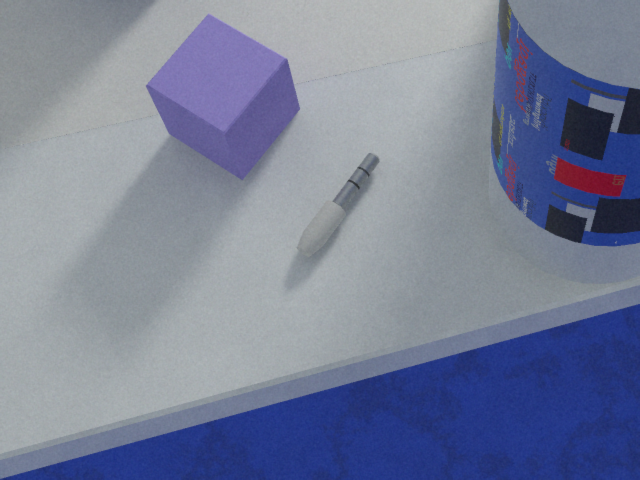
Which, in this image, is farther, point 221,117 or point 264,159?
point 264,159

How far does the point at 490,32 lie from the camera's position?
0.513m

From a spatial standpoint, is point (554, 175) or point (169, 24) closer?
point (554, 175)

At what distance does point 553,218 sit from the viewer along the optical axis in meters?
0.415

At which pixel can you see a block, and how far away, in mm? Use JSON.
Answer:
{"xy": [225, 95], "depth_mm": 465}

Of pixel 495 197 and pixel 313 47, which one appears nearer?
pixel 495 197

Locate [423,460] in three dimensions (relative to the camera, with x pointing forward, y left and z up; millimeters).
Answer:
(1316, -123, -262)

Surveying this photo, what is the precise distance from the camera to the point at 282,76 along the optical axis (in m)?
0.474

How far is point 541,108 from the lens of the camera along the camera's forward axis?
0.355 meters

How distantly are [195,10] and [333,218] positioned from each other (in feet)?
0.450

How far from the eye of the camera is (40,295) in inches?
19.13

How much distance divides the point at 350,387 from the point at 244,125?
0.925m

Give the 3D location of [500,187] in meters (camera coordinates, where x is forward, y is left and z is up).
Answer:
(0.440, -0.072, 0.021)

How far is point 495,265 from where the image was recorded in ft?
1.534

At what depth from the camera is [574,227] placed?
41.4cm

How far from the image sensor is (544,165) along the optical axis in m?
0.385

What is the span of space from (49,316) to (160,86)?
0.365 feet

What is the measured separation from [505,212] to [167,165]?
15.7 centimetres
